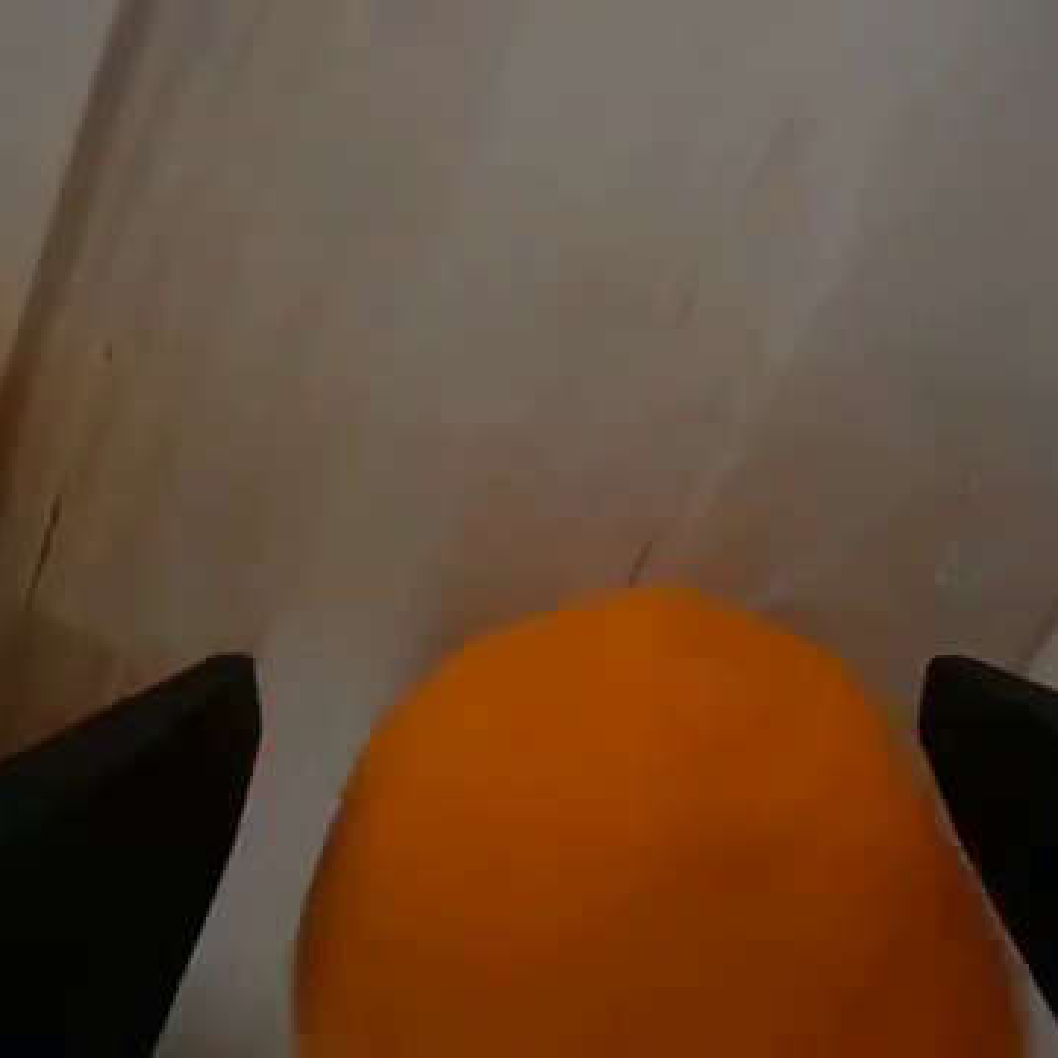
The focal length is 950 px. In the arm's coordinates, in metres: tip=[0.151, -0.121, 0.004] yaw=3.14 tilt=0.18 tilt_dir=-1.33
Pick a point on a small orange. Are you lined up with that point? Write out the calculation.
Small orange: at (659, 809)
Spot straight below the gripper: (606, 704)
Error right in the image ≈ 0.004 m
Error up in the image ≈ -0.003 m
Image right, in the arm's axes = (cos(yaw), sin(yaw)) = (cos(3.14), sin(3.14)) = (-1.000, 0.002)
Image up, in the arm's axes = (-sin(yaw), cos(yaw)) = (-0.002, -1.000)
Move = error right × image right + error up × image up = 0.004 × (-1.000, 0.002) + (-0.003) × (-0.002, -1.000) = (-0.004, 0.003) m
New position = tip + move = (0.151, -0.121) + (-0.004, 0.003) = (0.147, -0.118) m
Distance to move = √((-0.004)² + 0.003²) = 0.005 m
Lined up (within 0.02 m)? 0.005 < 0.02, so yes
